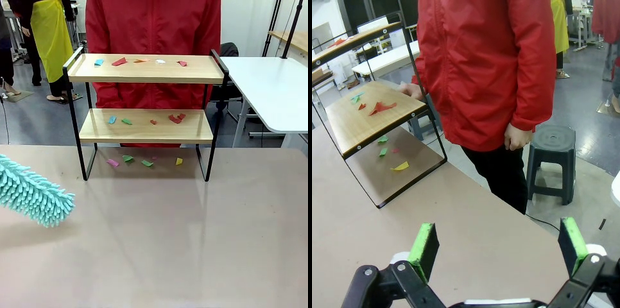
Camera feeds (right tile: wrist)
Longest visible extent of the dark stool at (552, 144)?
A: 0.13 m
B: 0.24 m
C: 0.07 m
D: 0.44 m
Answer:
D
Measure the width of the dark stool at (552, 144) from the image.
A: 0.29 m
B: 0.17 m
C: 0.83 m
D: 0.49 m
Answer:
A
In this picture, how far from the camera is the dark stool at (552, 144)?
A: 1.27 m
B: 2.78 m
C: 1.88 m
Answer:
A
